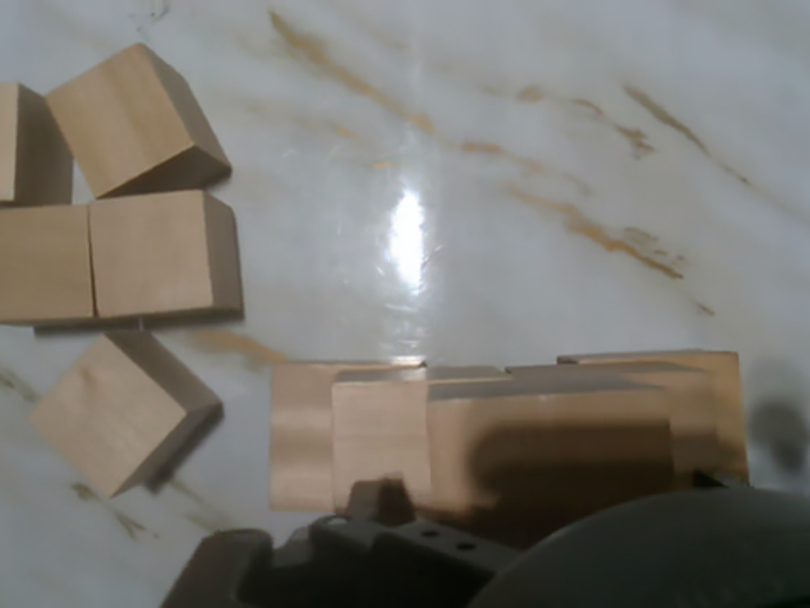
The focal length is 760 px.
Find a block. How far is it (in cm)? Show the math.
Position in the image: (117, 416)
Edge pixels: (70, 461), (174, 358)
Size in pixels = √((174 − 70)² + (461 − 358)²) = 146 px
Physical size ≈ 6.2 cm
Depth = focal length × physical size / size in pixels = 760 × 6.2 / 146 = 32.3 cm
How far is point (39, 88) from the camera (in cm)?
37.2
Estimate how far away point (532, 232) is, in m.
0.359
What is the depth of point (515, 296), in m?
0.358
